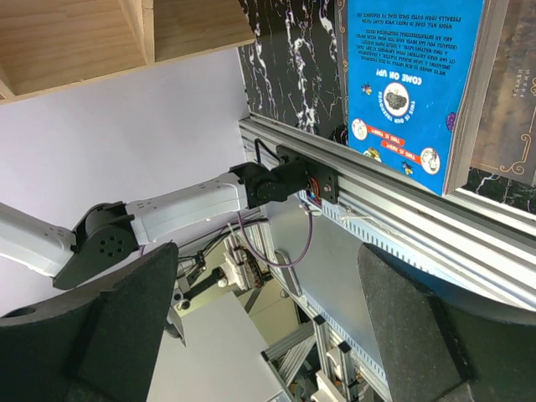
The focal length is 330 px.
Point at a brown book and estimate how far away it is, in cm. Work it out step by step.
Position in the image: (505, 146)
Edges: (503, 25), (503, 176)
Apparent span = 176 - 25 = 151 px
Actual span ≈ 10.7 cm
Depth = focal length · actual span / apparent span = 330 · 10.7 / 151 = 23.4 cm
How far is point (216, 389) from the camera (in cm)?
232.7
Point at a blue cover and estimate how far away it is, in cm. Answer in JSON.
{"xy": [410, 46], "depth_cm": 25.3}
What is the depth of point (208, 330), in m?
2.726
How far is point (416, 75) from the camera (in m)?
0.259
